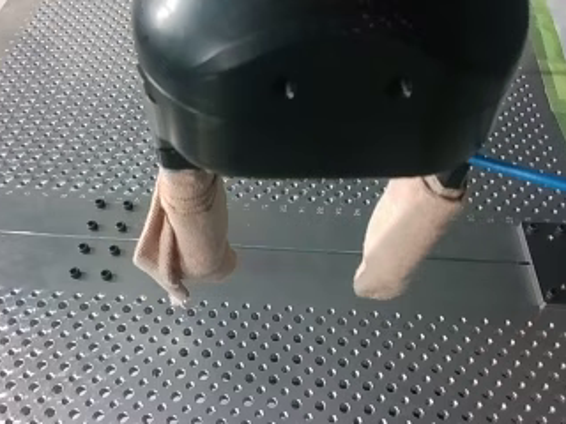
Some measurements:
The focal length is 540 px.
the depth at the spot at pixel x=114, y=350? A rough figure will do. -> 0.47 metres
Distance from camera: which is greater, the spot at pixel x=11, y=267 or the spot at pixel x=124, y=89? -> the spot at pixel x=124, y=89
Guess how far the spot at pixel x=538, y=108 is from the lens. A rough figure will do. -> 0.71 metres
Estimate the camera's range to the spot at pixel x=405, y=363. A rough figure will do. -> 0.47 metres
how far away is the spot at pixel x=556, y=301 from the camera in this shot
A rough figure will do. -> 0.52 metres
depth from camera for the spot at pixel x=319, y=198
A rough figure will do. -> 0.60 metres
How much is the distance from the spot at pixel x=319, y=198 to the spot at pixel x=114, y=350? A rough figure will do. -> 0.27 metres
How far are the spot at pixel x=405, y=363 and the spot at pixel x=124, y=89 from each other? A rough figure will do. -> 0.50 metres
